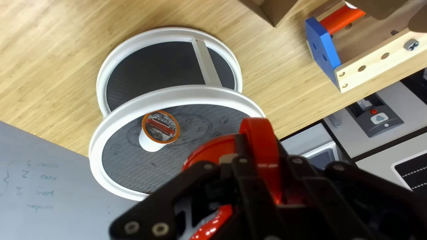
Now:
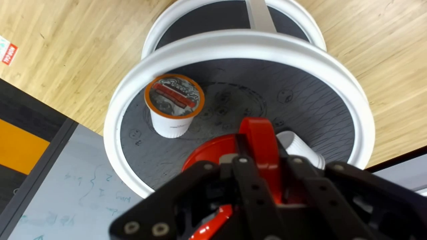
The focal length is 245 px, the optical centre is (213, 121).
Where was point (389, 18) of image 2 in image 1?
[278, 57]
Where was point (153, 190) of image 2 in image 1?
[121, 186]
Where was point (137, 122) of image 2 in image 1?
[120, 139]
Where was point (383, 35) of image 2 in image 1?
[275, 66]
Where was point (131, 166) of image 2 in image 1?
[106, 169]
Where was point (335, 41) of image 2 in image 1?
[246, 68]
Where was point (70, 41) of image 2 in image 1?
[22, 56]
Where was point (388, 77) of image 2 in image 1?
[277, 91]
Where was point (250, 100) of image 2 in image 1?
[202, 123]
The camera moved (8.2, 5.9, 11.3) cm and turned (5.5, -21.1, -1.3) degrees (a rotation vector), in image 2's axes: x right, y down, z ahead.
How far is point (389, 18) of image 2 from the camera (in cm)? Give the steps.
Match in image 1: (278, 57)
Lens distortion: small
With the camera's turn undone = (278, 57) rotated by (-5.5, 21.1, 1.3) degrees = (389, 75)
Parallax in y = 75 - 18 = 57 px
Pixels from centre = 75 - 121 = -46 px
Depth = (focal length * move down - pixels from centre * move ahead) / parallax = (245 * 5.9 - (-46) * 11.3) / 57 = (1445.5 - (-519.8)) / 57 = 1965.3 / 57 = 34.5 cm
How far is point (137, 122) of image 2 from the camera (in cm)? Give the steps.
Match in image 1: (120, 139)
Lens distortion: small
With the camera's turn undone = (120, 139) rotated by (-5.5, 21.1, 1.3) degrees = (213, 160)
Parallax in x = 213 - 137 = 76 px
Pixels from centre = 213 - 213 = 0 px
Depth = (focal length * move right - pixels from centre * move ahead) / parallax = (245 * 8.2 - 0 * 11.3) / 76 = (2009 - 0) / 76 = 2009 / 76 = 26.4 cm
